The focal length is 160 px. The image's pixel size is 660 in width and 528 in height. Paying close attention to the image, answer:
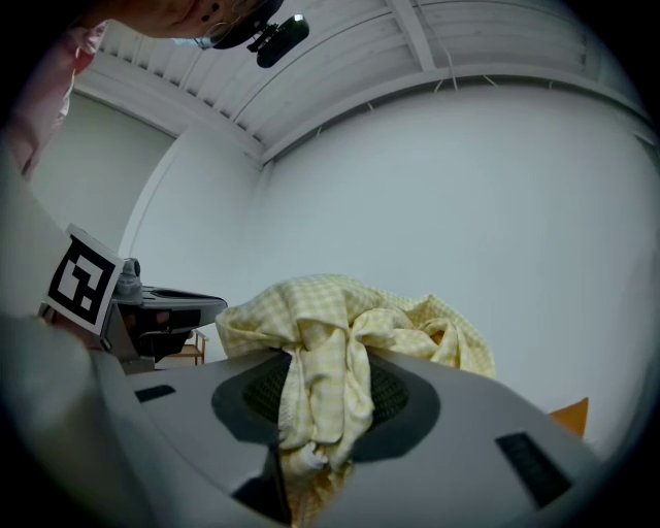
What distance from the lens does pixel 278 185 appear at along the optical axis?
54.47 inches

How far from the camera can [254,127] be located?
129.6 centimetres

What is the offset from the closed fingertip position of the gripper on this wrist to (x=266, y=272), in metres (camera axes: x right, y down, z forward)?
(-0.475, 0.016, 1.007)

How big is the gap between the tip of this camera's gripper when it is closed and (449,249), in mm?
654

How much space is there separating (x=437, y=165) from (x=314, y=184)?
0.82 m

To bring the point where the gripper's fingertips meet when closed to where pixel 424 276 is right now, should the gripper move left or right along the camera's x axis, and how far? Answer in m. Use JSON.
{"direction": "right", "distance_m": 0.379}

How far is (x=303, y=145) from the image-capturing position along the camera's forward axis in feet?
4.48

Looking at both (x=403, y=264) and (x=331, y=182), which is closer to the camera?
(x=403, y=264)

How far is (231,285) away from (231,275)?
0.09m

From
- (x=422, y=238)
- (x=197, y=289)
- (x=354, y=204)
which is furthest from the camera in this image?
(x=197, y=289)

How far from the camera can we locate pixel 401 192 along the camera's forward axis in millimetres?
708

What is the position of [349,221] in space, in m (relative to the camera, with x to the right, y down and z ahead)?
(0.100, -0.234, 0.840)

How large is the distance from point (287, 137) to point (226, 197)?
856mm

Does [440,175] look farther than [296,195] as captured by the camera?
No

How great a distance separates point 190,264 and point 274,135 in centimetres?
160.6

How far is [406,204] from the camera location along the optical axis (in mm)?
681

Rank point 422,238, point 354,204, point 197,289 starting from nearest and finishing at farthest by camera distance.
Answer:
point 422,238 → point 354,204 → point 197,289

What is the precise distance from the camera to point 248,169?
4.852ft

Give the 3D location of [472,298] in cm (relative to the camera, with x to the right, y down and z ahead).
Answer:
(51.5, 12.8, 44.4)

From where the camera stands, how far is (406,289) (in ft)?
1.94

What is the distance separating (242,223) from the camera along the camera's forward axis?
1.45 meters

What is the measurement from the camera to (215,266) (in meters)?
1.21

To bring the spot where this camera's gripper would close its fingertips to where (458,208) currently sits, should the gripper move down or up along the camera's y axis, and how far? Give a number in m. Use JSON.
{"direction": "up", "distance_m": 0.290}

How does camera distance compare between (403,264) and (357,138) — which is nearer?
(403,264)

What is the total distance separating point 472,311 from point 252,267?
1.43m

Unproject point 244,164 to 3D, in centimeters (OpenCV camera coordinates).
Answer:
(-96.2, -110.9, 144.0)

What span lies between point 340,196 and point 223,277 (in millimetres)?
1228
